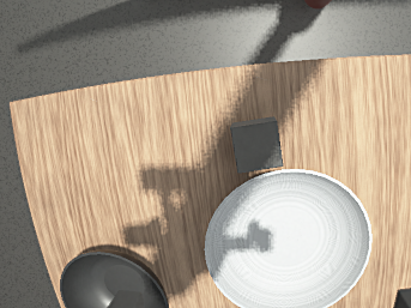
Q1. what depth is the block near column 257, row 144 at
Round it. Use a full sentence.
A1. Measured from the camera, the block near column 257, row 144 is 33 centimetres away.

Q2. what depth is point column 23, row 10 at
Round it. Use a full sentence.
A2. Measured from the camera, point column 23, row 10 is 118 centimetres away.

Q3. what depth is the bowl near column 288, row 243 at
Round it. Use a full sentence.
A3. Measured from the camera, the bowl near column 288, row 243 is 40 centimetres away.

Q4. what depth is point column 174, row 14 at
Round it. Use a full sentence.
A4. Measured from the camera, point column 174, row 14 is 112 centimetres away.

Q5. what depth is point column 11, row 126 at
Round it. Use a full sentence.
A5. Measured from the camera, point column 11, row 126 is 127 centimetres away.

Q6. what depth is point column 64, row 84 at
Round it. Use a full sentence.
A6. Measured from the camera, point column 64, row 84 is 121 centimetres away.

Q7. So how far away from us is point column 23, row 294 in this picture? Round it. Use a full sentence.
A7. Along the camera's viewing axis, point column 23, row 294 is 145 centimetres out.

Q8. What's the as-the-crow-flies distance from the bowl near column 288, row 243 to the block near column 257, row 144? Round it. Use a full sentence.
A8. Measured point to point, the bowl near column 288, row 243 and the block near column 257, row 144 are 14 centimetres apart.

